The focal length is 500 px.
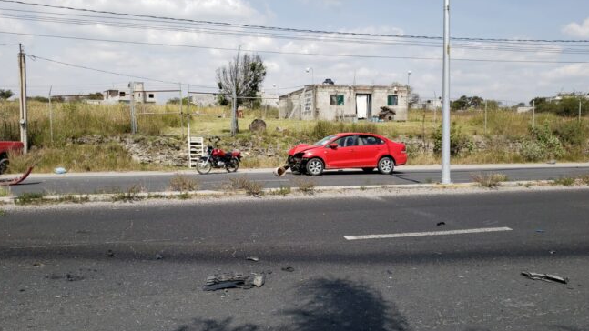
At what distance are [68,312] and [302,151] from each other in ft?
44.4

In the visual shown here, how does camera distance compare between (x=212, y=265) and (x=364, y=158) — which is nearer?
(x=212, y=265)

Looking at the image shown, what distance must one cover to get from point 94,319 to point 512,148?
2765 centimetres

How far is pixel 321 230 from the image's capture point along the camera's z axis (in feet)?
25.4

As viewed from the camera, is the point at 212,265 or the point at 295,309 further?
the point at 212,265

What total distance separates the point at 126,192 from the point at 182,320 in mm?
7127

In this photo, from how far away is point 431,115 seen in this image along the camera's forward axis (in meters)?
43.4

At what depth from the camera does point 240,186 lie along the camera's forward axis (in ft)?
37.0

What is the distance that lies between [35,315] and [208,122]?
3149cm

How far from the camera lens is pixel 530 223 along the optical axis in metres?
8.36

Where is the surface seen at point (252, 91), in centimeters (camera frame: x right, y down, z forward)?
(-334, -593, 3974)

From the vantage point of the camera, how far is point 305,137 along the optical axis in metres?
26.3

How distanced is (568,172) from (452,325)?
690 inches

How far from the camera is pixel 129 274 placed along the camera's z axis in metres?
5.51

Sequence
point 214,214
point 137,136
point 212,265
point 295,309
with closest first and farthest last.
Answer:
point 295,309, point 212,265, point 214,214, point 137,136

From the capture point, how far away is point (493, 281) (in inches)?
210

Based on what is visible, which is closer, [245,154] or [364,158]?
[364,158]

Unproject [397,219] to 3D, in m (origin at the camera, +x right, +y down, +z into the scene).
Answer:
(1.78, 0.94, 8.62)

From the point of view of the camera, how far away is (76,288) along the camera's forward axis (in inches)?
198

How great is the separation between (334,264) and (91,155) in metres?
18.6

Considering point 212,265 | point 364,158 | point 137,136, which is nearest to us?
point 212,265

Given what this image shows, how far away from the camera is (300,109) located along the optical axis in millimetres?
41722

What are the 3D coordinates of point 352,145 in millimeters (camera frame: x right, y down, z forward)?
(2107, -741, 17983)
